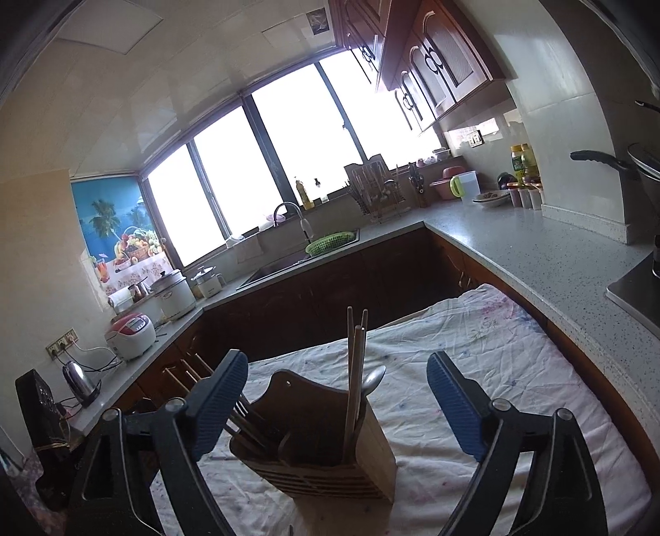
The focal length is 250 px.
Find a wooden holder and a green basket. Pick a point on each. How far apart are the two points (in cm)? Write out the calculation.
Wooden holder: at (305, 410), depth ≈ 23.4 cm
Green basket: at (328, 243), depth ≈ 137.1 cm
Gap across the image ≈ 34.4 cm
Depth gap = 137.1 - 23.4 = 113.7 cm
Distance = √(gap across the image² + depth gap²) = √(34.4² + 113.7²) = 118.8 cm
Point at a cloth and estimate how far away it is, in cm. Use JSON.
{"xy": [498, 346], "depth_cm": 34.9}
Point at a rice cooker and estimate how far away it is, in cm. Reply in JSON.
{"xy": [173, 291], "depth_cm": 141.8}
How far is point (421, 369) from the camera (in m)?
0.395
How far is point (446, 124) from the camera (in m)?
1.399
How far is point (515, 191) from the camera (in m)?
0.740
